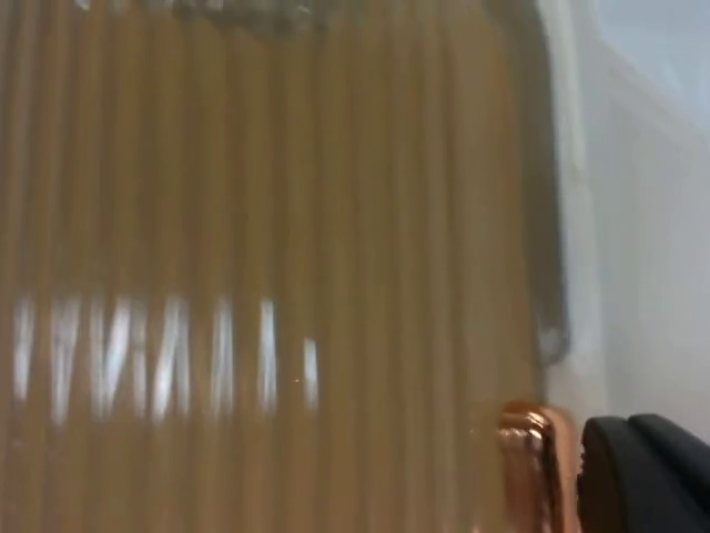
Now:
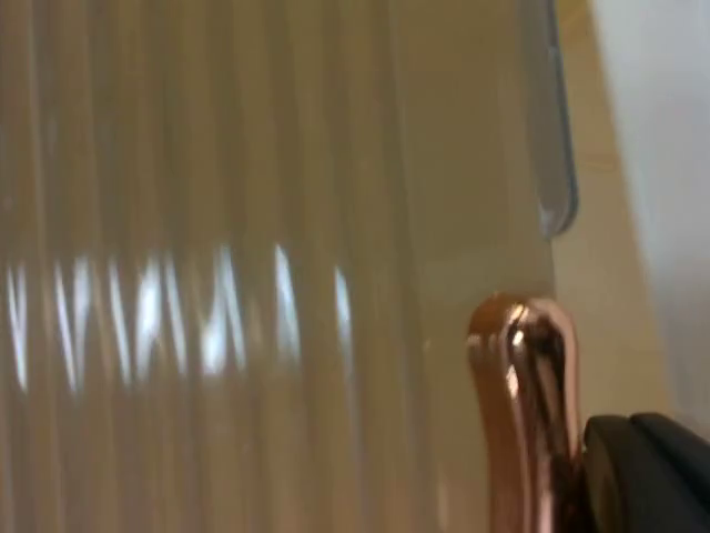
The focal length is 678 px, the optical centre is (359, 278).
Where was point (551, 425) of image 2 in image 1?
on the gripper
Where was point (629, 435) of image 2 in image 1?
on the gripper
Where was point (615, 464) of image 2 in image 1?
on the gripper
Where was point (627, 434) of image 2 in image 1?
on the gripper
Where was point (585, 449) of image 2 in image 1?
on the gripper
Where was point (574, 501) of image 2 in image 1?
on the gripper
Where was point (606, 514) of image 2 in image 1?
on the gripper
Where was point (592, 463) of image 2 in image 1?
on the gripper
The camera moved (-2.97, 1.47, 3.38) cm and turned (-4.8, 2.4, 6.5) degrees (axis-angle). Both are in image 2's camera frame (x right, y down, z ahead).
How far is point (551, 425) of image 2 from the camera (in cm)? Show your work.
Match in image 1: it moves with the camera, so can't triangulate
Estimated depth ≈ 11.8 cm
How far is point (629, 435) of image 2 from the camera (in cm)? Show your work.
Match in image 1: it moves with the camera, so can't triangulate
Estimated depth ≈ 13.2 cm
